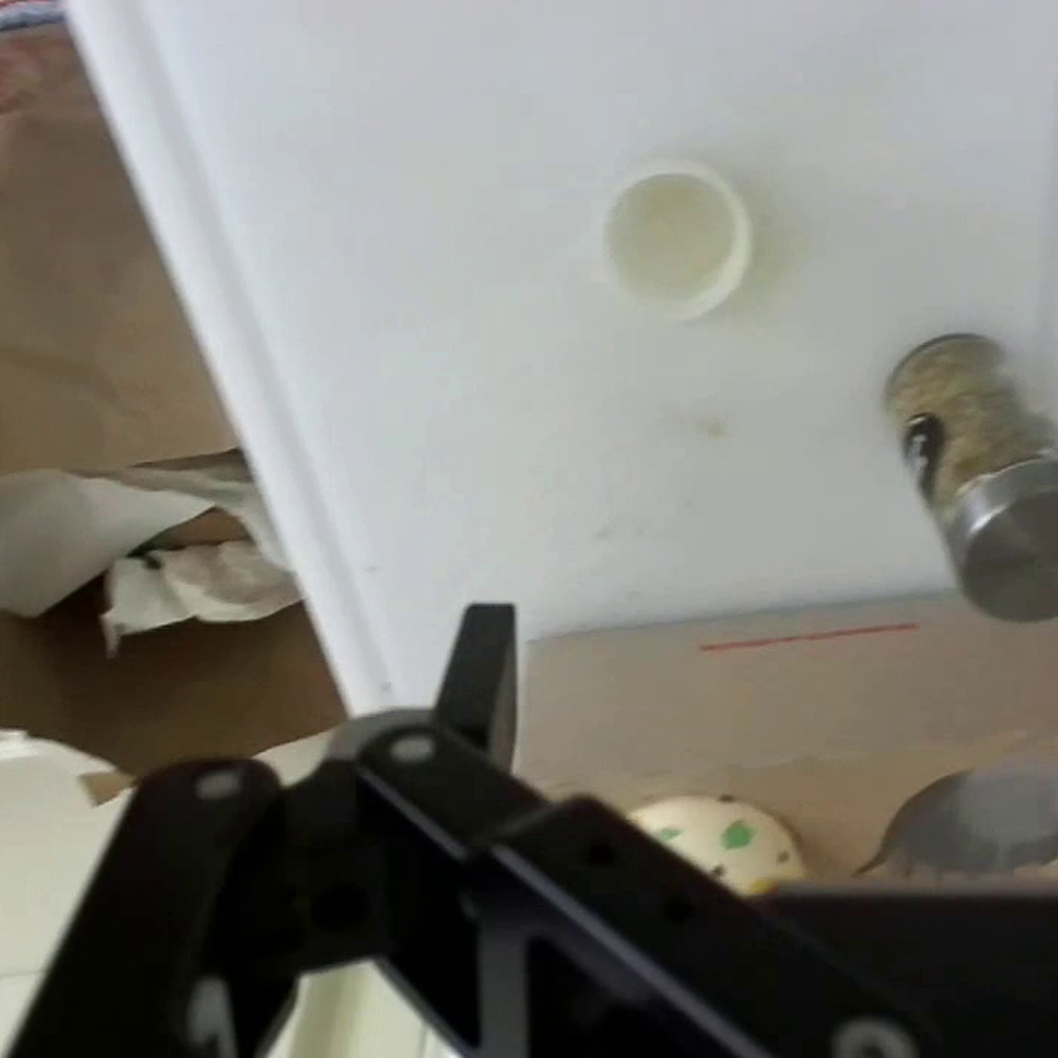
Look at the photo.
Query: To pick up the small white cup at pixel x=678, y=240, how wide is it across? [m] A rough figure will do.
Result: 0.04
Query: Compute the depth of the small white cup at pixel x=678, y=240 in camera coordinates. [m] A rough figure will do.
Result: 0.32
